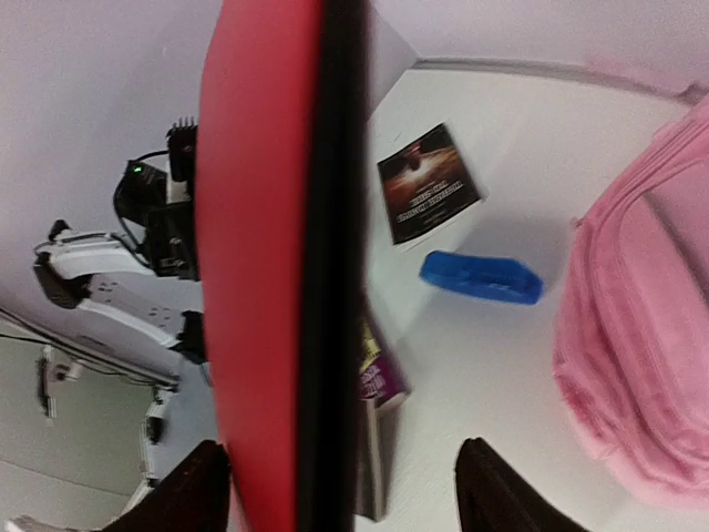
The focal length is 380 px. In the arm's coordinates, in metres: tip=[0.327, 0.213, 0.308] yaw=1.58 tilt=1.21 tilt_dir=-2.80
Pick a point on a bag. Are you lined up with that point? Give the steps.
Bag: pixel (632, 357)
Where the gripper would land if lowered straight down: (562, 466)
Offset right in the image ~ 0.088 m
Offset up in the image ~ 0.068 m
Image right, in the arm's axes = (cos(yaw), sin(yaw)) = (cos(1.58), sin(1.58)) = (-0.009, 1.000)
Image up, in the arm's axes = (-sin(yaw), cos(yaw)) = (-1.000, -0.009)
Move = offset right * image right + offset up * image up = 0.088 * (-0.009, 1.000) + 0.068 * (-1.000, -0.009) = (-0.069, 0.087) m
Goal = tip + move = (0.327, 0.213) + (-0.069, 0.087) = (0.258, 0.300) m
Length of the move = sqrt((-0.069)**2 + 0.087**2) = 0.111 m
Lined up (within 0.02 m)? 0.111 >= 0.02, so no
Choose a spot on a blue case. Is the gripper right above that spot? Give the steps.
Blue case: pixel (489, 277)
Where the gripper would land if lowered straight down: (562, 466)
Offset right in the image ~ -0.026 m
Offset up in the image ~ 0.204 m
Image right, in the arm's axes = (cos(yaw), sin(yaw)) = (cos(1.58), sin(1.58)) = (-0.009, 1.000)
Image up, in the arm's axes = (-sin(yaw), cos(yaw)) = (-1.000, -0.009)
Move = offset right * image right + offset up * image up = -0.026 * (-0.009, 1.000) + 0.204 * (-1.000, -0.009) = (-0.204, -0.028) m
Goal = tip + move = (0.327, 0.213) + (-0.204, -0.028) = (0.123, 0.185) m
Length of the move = sqrt((-0.204)**2 + (-0.028)**2) = 0.206 m
Lined up (within 0.02 m)? 0.206 >= 0.02, so no
